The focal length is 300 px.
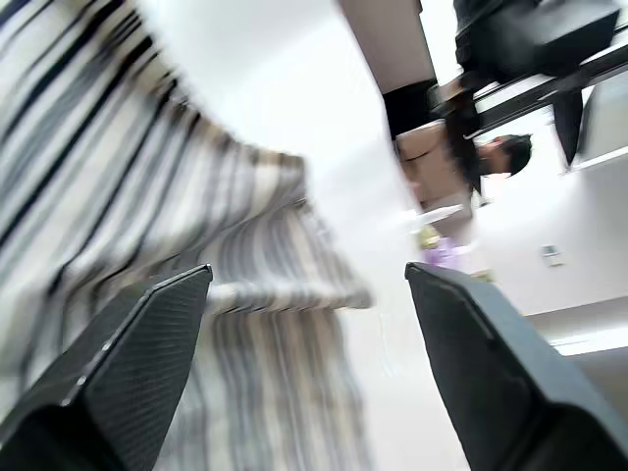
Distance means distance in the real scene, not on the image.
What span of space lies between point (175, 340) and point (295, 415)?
12.4 cm

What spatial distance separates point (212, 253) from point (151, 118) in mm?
74

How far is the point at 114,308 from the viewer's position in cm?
6.6

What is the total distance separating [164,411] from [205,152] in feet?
0.46

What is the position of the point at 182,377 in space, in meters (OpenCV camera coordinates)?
(-0.036, 0.034, 0.082)

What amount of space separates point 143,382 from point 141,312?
15 millimetres

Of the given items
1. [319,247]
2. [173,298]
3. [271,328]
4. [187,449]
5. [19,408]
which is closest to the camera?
[19,408]

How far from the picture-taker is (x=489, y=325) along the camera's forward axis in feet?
0.19

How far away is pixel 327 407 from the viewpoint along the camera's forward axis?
0.670ft

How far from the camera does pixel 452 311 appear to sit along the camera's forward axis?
0.228 ft

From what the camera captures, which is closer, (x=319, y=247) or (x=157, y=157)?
(x=157, y=157)

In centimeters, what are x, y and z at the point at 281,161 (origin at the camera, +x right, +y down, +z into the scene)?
(-2.1, -6.1, 19.7)

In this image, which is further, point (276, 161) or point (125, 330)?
point (276, 161)

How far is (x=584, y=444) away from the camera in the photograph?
4.4 cm

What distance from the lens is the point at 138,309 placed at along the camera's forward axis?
6.4 cm

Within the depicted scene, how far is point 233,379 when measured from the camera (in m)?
0.14

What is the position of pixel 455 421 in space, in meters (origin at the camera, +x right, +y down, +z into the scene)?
(0.034, 0.040, 0.071)

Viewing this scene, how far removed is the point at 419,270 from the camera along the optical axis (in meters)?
0.09

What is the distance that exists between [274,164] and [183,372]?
144 mm

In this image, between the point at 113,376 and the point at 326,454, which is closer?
the point at 113,376

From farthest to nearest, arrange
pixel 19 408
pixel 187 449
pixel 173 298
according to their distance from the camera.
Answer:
pixel 187 449 → pixel 173 298 → pixel 19 408

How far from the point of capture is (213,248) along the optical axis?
156mm

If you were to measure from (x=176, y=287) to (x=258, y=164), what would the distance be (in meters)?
0.13
